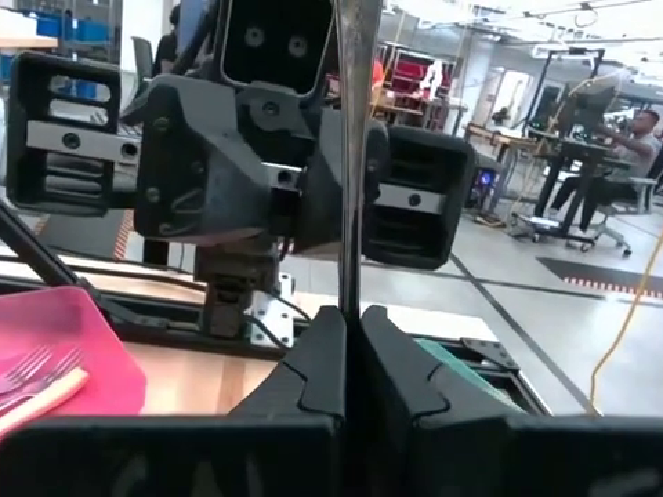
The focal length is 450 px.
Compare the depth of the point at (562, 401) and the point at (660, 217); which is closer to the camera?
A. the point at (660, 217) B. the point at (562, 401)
B

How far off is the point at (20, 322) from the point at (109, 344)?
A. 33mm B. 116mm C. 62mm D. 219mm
B

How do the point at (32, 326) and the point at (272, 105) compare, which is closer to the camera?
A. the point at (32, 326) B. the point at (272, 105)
B

